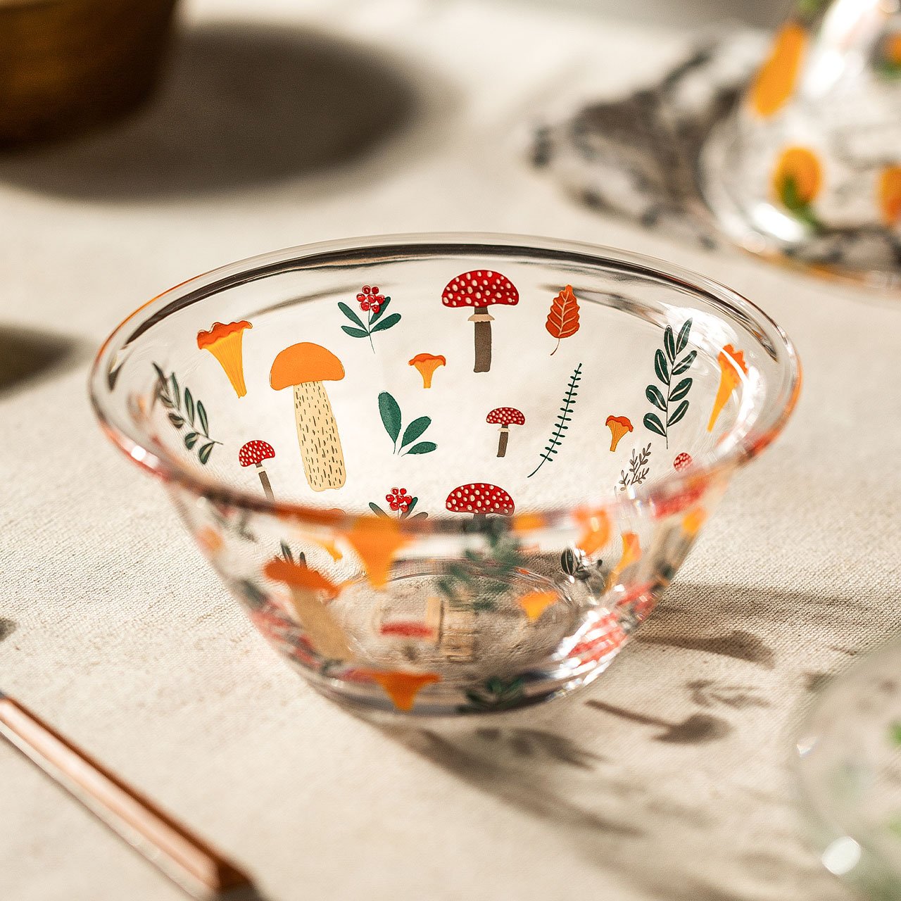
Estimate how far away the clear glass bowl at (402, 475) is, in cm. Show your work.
Edge pixels: (89, 391), (799, 391)
True size ≈ 17.2 cm
Size in the image = 799 - 89 = 710 px
Focal length ≈ 2650 px
Depth = focal length · true size / size in the image = 2650 · 17.2 / 710 = 64.2 cm
